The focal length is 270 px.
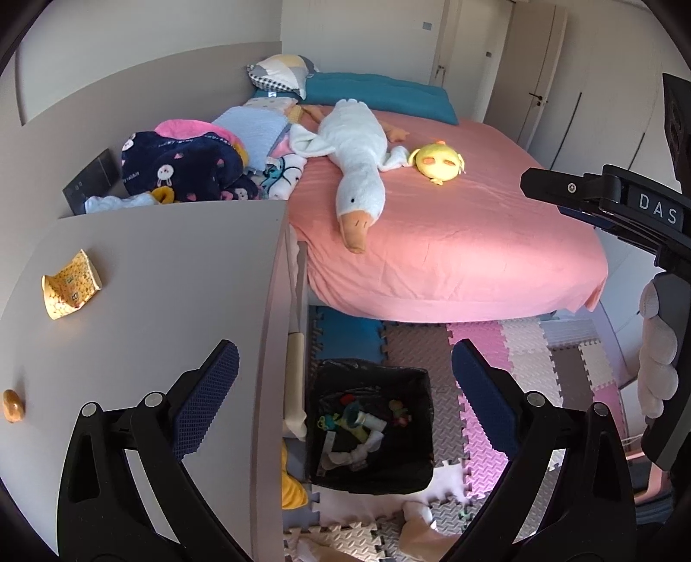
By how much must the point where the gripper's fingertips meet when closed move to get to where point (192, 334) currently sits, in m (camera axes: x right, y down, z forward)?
(-0.126, 0.014, 0.059)

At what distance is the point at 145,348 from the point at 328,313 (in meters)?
0.913

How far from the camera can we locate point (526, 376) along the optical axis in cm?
90.9

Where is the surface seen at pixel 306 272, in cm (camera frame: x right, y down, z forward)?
(-11.0, -0.8, 73.2)

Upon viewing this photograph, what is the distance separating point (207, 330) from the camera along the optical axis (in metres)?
0.193

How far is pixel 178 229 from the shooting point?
0.870 feet

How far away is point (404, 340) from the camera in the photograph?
101.5 centimetres

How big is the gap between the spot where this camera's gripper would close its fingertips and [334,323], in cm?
93.5

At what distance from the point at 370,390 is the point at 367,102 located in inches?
63.93

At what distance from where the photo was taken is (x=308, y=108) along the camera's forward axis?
132.7 cm

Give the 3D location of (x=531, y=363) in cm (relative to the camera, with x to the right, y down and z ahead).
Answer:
(84.4, 40.2, 94.9)

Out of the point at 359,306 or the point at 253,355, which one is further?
the point at 359,306

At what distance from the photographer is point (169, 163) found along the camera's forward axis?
414mm

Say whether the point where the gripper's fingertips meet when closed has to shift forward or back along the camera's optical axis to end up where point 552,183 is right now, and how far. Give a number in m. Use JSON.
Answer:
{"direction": "back", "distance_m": 0.024}

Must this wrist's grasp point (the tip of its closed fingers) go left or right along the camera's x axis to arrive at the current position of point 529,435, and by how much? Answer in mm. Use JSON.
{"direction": "right", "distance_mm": 50}

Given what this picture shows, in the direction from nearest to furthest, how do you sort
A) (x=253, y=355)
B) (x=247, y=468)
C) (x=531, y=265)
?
(x=247, y=468) → (x=253, y=355) → (x=531, y=265)

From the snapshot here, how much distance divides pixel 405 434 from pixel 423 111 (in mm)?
1815

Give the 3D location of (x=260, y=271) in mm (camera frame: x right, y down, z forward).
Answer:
(-80, -3, 239)

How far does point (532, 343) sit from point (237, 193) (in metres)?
1.331

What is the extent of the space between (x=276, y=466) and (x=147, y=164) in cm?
59.1

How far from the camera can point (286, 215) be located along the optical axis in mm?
306

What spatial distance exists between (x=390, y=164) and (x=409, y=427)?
92.4 centimetres

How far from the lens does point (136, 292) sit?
204mm

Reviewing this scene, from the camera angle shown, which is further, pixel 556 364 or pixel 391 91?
pixel 391 91

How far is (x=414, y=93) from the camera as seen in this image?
1.464m

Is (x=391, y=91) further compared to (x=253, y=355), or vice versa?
(x=391, y=91)

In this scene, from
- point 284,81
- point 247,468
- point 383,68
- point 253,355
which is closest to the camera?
point 247,468
